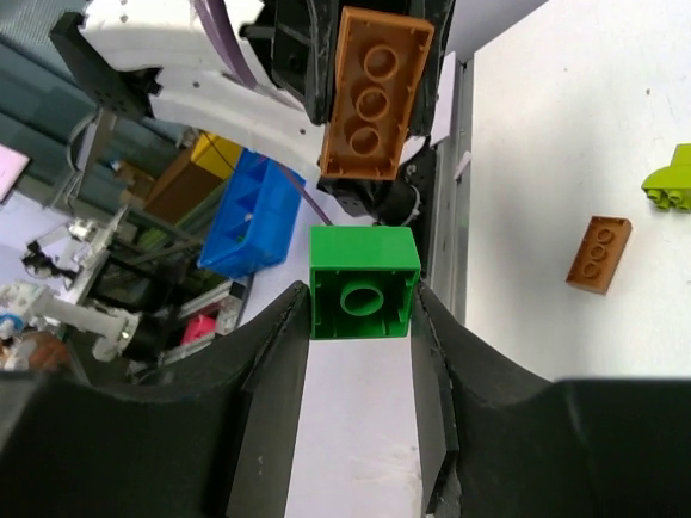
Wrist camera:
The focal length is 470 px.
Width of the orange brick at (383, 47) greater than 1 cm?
yes
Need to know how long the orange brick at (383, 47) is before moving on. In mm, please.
I'd guess 65 mm.
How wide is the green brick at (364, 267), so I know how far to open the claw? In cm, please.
Somewhere near 3.2 cm.
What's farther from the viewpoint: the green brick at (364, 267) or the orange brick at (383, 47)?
It would be the orange brick.
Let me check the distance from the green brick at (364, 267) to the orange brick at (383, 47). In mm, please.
Looks like 79 mm.
